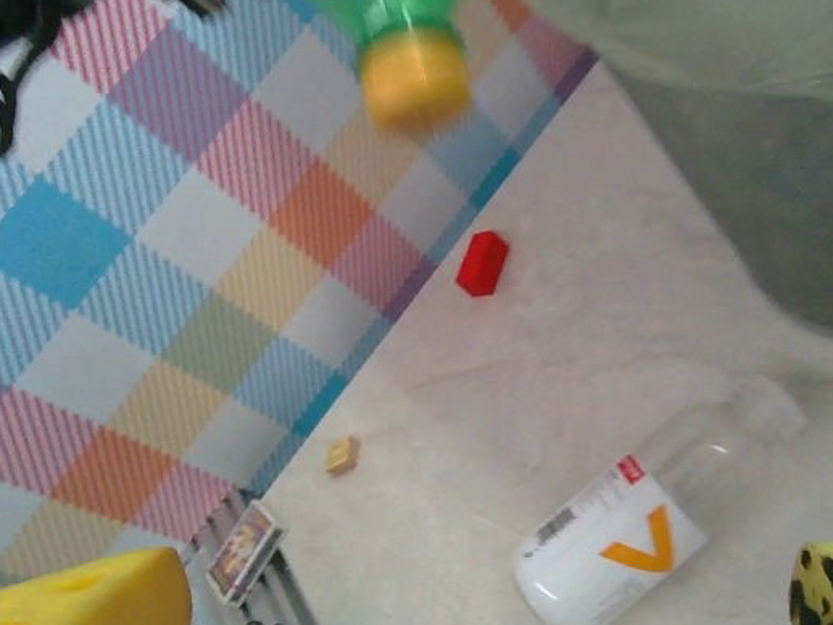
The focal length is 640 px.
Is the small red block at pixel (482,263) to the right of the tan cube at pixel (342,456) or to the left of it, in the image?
right
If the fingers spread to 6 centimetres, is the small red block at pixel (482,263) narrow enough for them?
yes
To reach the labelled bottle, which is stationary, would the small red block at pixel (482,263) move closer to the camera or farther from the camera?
closer
